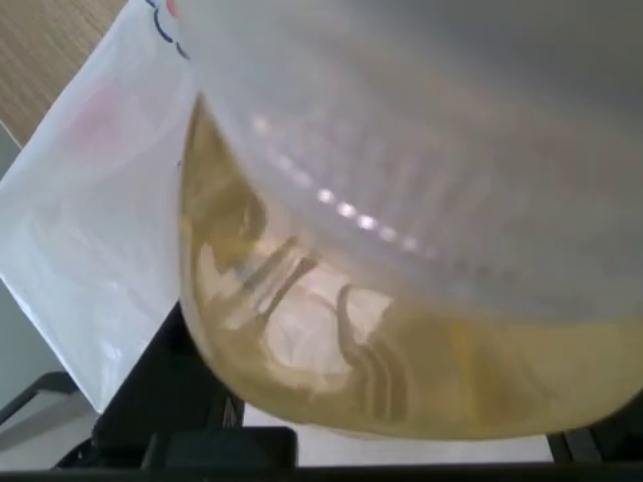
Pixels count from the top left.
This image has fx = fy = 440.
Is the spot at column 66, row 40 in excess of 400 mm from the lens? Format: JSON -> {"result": false}
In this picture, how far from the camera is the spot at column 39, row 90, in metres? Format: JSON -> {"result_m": 0.253}
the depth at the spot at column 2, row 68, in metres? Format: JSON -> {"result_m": 0.260}
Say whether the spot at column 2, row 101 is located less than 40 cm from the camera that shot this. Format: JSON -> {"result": true}
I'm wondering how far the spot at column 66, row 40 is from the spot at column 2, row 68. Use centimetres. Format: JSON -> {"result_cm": 3.9}
